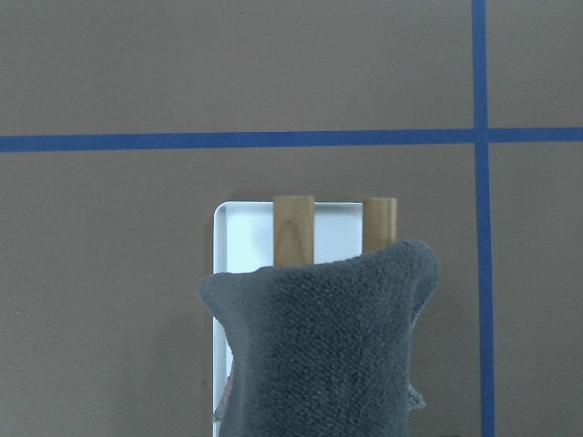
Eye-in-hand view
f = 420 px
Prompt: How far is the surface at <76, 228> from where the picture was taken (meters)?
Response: approx. 0.270 m

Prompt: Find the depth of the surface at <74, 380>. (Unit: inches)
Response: approx. 10.8 in

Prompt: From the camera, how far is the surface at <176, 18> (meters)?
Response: approx. 0.272 m

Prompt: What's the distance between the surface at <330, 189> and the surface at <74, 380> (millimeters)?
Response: approx. 208 mm

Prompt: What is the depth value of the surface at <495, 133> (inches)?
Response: approx. 11.7 in

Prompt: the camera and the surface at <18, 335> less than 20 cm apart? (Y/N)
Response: N

